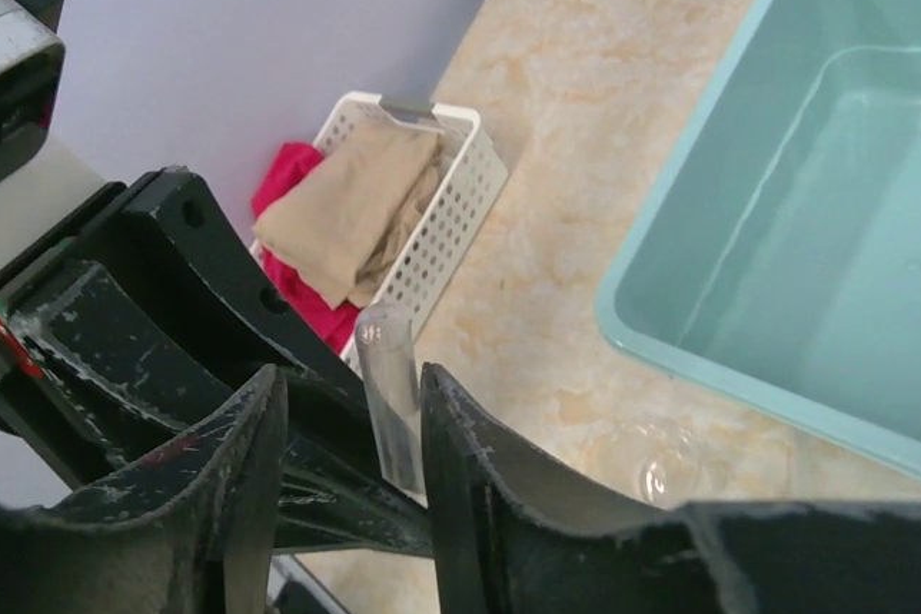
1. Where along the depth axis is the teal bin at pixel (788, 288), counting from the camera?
16.5 inches
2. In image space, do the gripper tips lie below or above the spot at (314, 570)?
Above
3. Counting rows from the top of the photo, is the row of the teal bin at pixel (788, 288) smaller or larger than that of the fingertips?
Smaller
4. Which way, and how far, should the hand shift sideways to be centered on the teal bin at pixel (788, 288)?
Right by 11.4 inches
